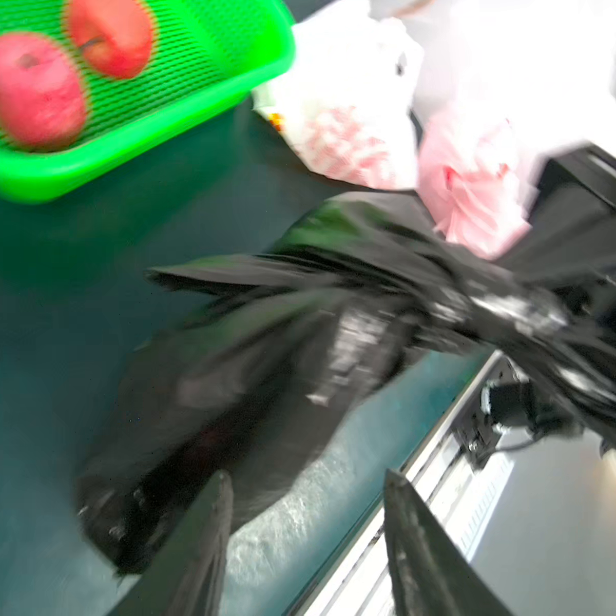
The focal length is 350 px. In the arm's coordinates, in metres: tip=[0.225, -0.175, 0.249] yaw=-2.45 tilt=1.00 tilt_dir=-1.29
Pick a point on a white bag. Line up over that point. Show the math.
White bag: at (337, 106)
Going straight down, the gripper lands at: (158, 473)
Gap right in the image: about 0.134 m
Gap up in the image: about 0.393 m
Image right, in the arm's axes = (cos(yaw), sin(yaw)) = (cos(-2.45), sin(-2.45)) = (-0.770, -0.638)
Image up, in the arm's axes = (-sin(yaw), cos(yaw)) = (0.638, -0.770)
Move = gap right * image right + gap up * image up = 0.134 * (-0.770, -0.638) + 0.393 * (0.638, -0.770) = (0.148, -0.388) m
Target = tip + move = (0.225, -0.175) + (0.148, -0.388) = (0.373, -0.563) m
Distance to move = sqrt(0.148^2 + (-0.388)^2) = 0.415 m
Already lined up (within 0.02 m)? 0.415 >= 0.02, so no
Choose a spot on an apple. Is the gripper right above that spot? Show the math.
Apple: at (29, 78)
Going straight down, the gripper lands at: (158, 473)
Gap right in the image: about -0.144 m
Gap up in the image: about 0.253 m
Image right, in the arm's axes = (cos(yaw), sin(yaw)) = (cos(-2.45), sin(-2.45)) = (-0.770, -0.638)
Image up, in the arm's axes = (-sin(yaw), cos(yaw)) = (0.638, -0.770)
Move = gap right * image right + gap up * image up = -0.144 * (-0.770, -0.638) + 0.253 * (0.638, -0.770) = (0.272, -0.103) m
Target = tip + move = (0.225, -0.175) + (0.272, -0.103) = (0.497, -0.278) m
Distance to move = sqrt(0.272^2 + (-0.103)^2) = 0.291 m
Lined up (within 0.02 m)? 0.291 >= 0.02, so no
